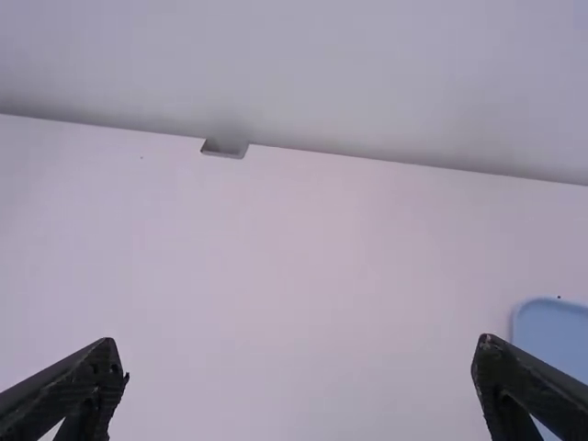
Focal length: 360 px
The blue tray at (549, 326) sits 35.3 cm from the gripper's fingertips.
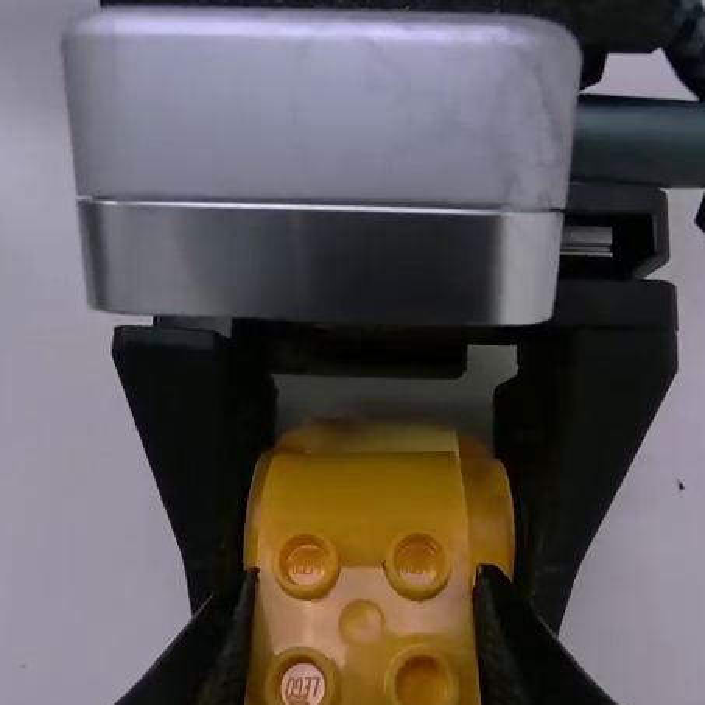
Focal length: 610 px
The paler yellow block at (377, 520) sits 1.4 cm from the gripper's fingertips.
